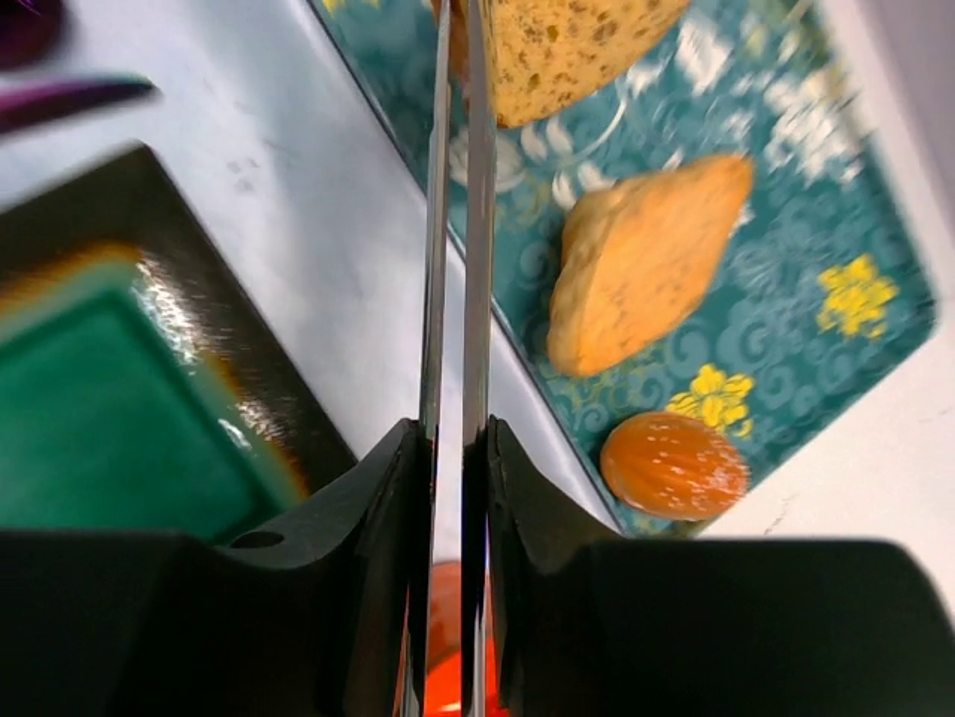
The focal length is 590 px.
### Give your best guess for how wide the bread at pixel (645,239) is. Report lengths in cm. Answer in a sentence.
The width of the bread at pixel (645,239) is 7.8 cm.

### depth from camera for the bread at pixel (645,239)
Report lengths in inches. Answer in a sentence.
From the viewpoint of this photo, the bread at pixel (645,239) is 10.6 in away.

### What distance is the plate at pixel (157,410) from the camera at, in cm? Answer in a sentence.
The plate at pixel (157,410) appears at a camera distance of 25.4 cm.

